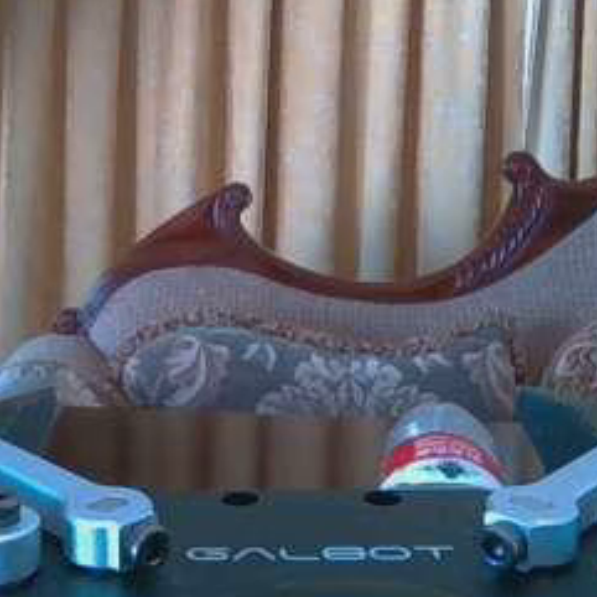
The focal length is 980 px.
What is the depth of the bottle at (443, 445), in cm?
54.8
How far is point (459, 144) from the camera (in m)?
2.396
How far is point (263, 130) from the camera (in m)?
2.428
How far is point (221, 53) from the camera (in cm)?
243.3
